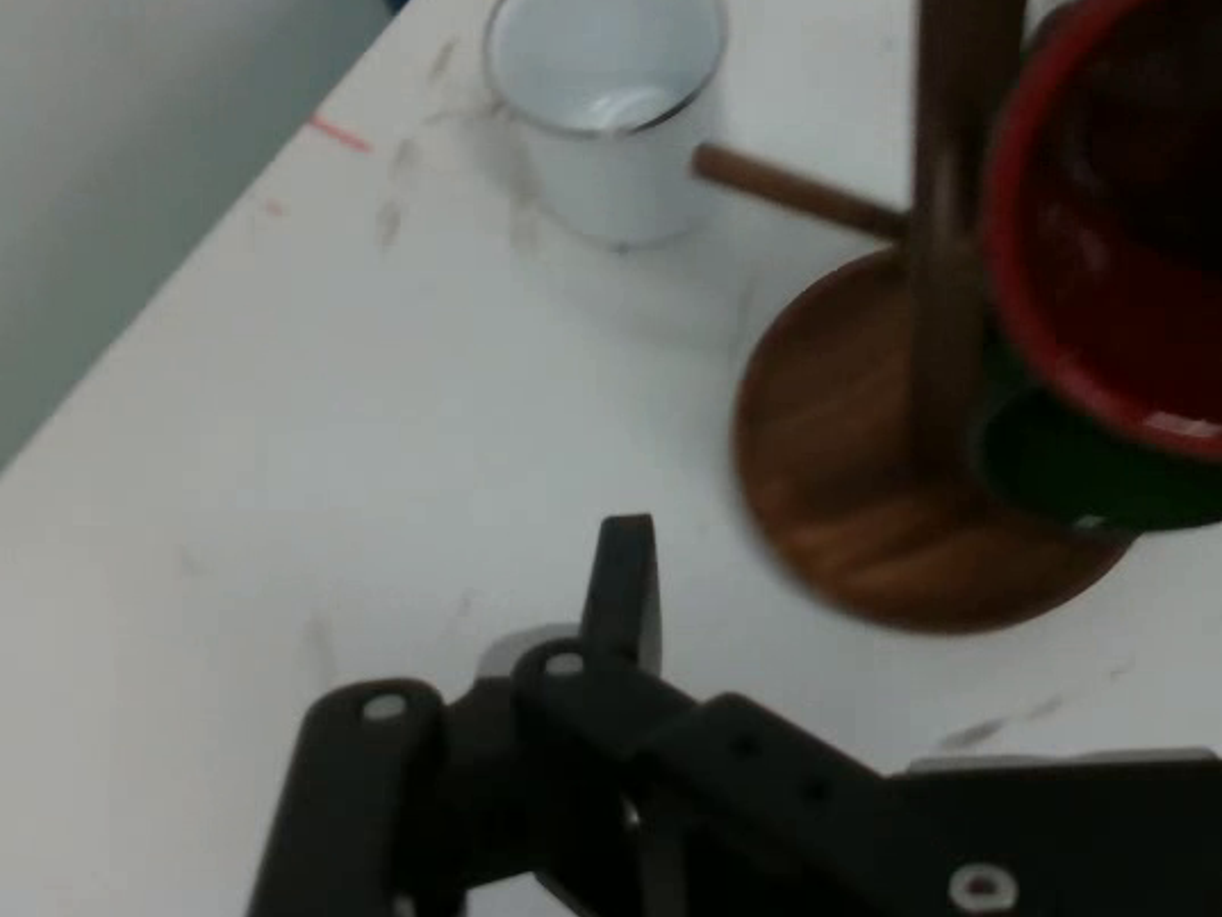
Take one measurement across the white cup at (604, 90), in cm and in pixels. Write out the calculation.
True size ~ 7.7 cm
Edges: (486, 78), (714, 103)
Size in pixels = sqrt((714 - 486)**2 + (103 - 78)**2) = 229 px
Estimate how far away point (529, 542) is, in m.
0.47
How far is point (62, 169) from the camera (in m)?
0.63
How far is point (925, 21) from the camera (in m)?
0.27
